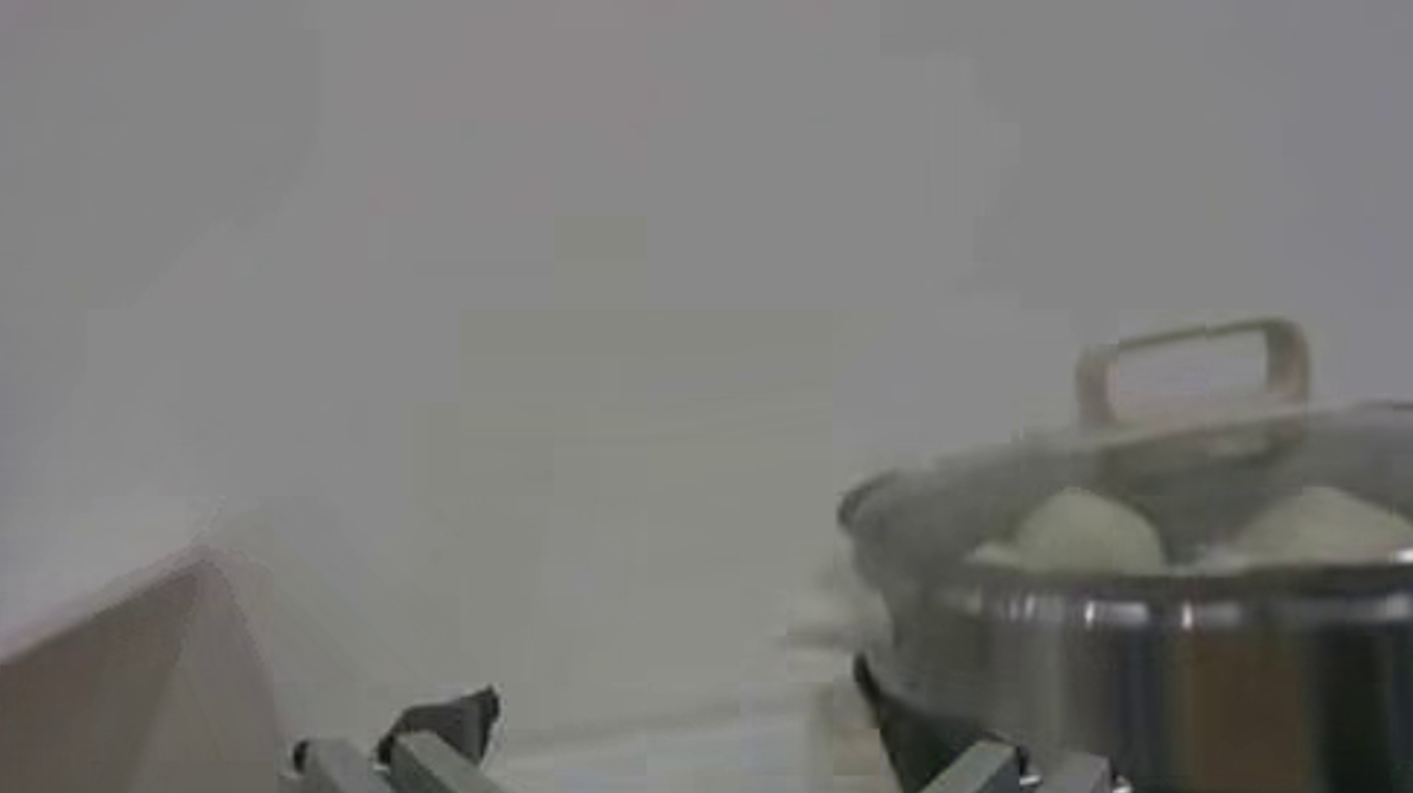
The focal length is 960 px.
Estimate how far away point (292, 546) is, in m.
0.749
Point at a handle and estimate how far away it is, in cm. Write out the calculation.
Pixel: (1283, 339)
Opposite edges: (1079, 391), (1310, 360)
Size in the image = √((1310 − 1079)² + (391 − 360)²) = 233 px
Real size ≈ 16.6 cm
Distance from the camera = focal length × real size / size in the image = 960 × 16.6 / 233 = 68.4 cm
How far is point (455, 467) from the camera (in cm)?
73.4
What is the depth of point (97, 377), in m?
0.734
